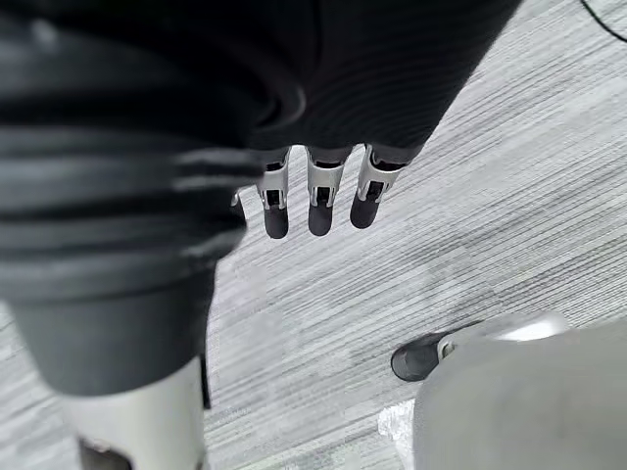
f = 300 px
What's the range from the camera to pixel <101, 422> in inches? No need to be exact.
roughly 2 inches

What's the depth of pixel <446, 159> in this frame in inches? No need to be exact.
roughly 22 inches

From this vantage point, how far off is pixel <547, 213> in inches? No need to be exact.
roughly 20 inches

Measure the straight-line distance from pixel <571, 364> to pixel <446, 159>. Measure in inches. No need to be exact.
roughly 18 inches

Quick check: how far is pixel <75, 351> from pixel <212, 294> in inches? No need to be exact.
roughly 1 inch

